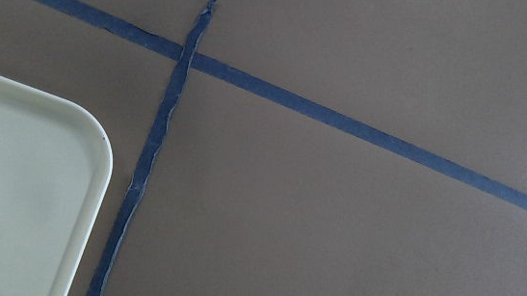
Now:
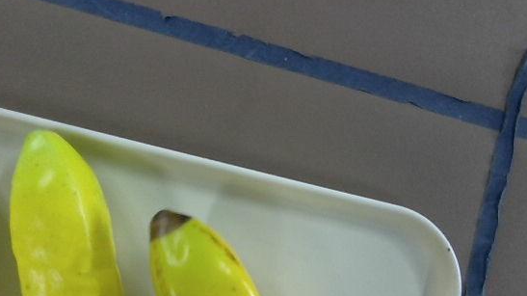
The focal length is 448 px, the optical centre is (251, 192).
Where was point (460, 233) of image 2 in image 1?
[133, 135]
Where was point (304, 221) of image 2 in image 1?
out of view
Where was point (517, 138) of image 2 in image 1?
[191, 68]
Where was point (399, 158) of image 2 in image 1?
[89, 70]
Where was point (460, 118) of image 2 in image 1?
[144, 46]
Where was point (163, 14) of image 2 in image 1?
out of view
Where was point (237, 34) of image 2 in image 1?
out of view
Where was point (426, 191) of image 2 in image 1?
[108, 99]
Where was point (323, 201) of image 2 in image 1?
[13, 93]
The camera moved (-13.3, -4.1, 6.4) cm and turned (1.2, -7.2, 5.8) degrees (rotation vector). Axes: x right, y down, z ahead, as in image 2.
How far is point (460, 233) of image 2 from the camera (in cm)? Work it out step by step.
In image 1: (133, 135)
Lens distortion: small
Corrected for the turn = (133, 135) rotated by (-1.2, 7.2, -5.8) degrees = (187, 155)
Parallax in x = 187 - 460 = -273 px
Pixels from centre = 187 - 251 = -64 px
Depth = (focal length * move right - pixels from centre * move ahead) / parallax = (448 * (-13.3) - (-64) * 6.4) / (-273) = (-5958.4 - (-409.6)) / (-273) = -5548.8 / (-273) = 20.3 cm
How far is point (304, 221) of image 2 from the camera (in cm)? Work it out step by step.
In image 1: out of view, so can't triangulate
Depth ~ 19.6 cm
